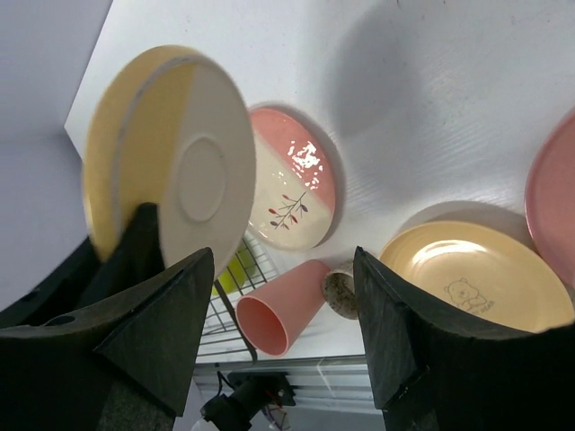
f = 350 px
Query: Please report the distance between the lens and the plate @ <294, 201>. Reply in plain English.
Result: The camera is 19.4 inches from the plate @ <294, 201>.
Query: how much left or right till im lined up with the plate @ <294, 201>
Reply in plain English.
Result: Roughly 0.1 inches to the right for the plate @ <294, 201>.
